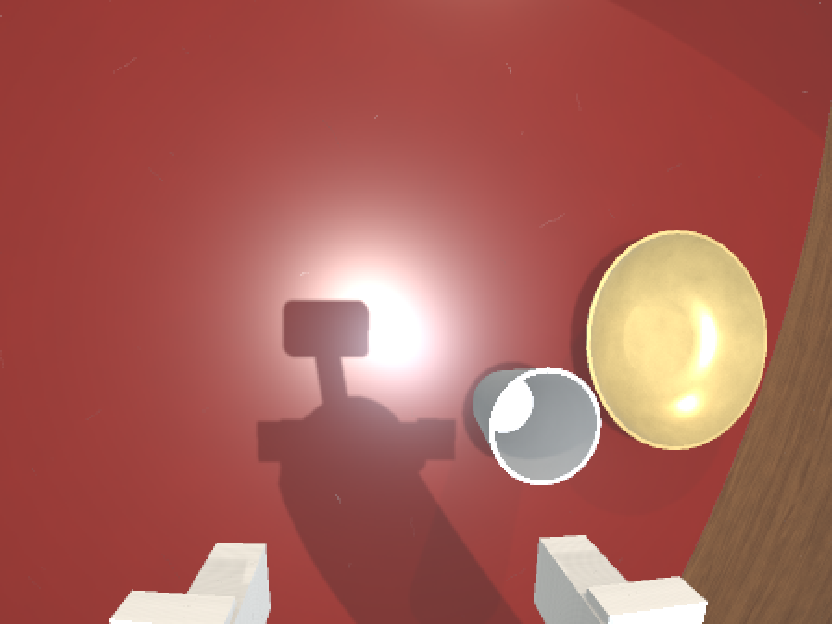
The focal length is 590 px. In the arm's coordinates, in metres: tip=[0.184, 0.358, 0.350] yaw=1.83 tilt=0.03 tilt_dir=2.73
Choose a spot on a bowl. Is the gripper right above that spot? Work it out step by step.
Bowl: pixel (677, 339)
Spot straight below the gripper: (368, 402)
Offset right in the picture ≈ 0.271 m
Offset up in the picture ≈ 0.052 m
Picture right, in the arm's axes = (cos(yaw), sin(yaw)) = (cos(1.83), sin(1.83)) = (-0.256, 0.967)
Picture up, in the arm's axes = (-sin(yaw), cos(yaw)) = (-0.967, -0.256)
Move = offset right × picture right + offset up × picture up = 0.271 × (-0.256, 0.967) + 0.052 × (-0.967, -0.256) = (-0.120, 0.249) m
Goal = tip + move = (0.184, 0.358) + (-0.120, 0.249) = (0.064, 0.607) m
Length of the move = √((-0.120)² + 0.249²) = 0.276 m
Lined up (within 0.02 m)? 0.276 ≥ 0.02, so no
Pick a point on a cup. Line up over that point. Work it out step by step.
Cup: pixel (538, 423)
Spot straight below the gripper: (368, 402)
Offset right in the picture ≈ 0.134 m
Offset up in the picture ≈ -0.015 m
Picture right, in the arm's axes = (cos(yaw), sin(yaw)) = (cos(1.83), sin(1.83)) = (-0.256, 0.967)
Picture up, in the arm's axes = (-sin(yaw), cos(yaw)) = (-0.967, -0.256)
Move = offset right × picture right + offset up × picture up = 0.134 × (-0.256, 0.967) + (-0.015) × (-0.967, -0.256) = (-0.020, 0.133) m
Goal = tip + move = (0.184, 0.358) + (-0.020, 0.133) = (0.164, 0.491) m
Length of the move = √((-0.020)² + 0.133²) = 0.134 m
Lined up already (within 0.02 m)? 0.134 ≥ 0.02, so no
